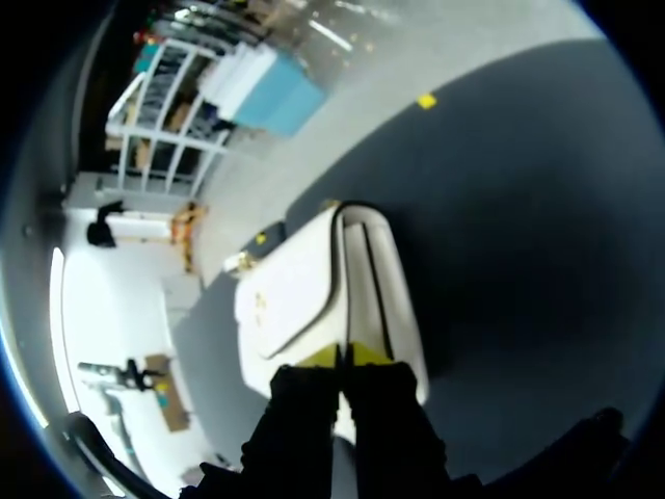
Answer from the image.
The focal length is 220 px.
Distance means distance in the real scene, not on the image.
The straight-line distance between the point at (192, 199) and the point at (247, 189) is 2.1m.
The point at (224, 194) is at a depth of 2.2m.
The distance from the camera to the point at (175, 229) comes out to 2.7m.
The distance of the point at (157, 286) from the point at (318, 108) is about 2.9m.
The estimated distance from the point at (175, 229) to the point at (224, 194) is 1.4m.
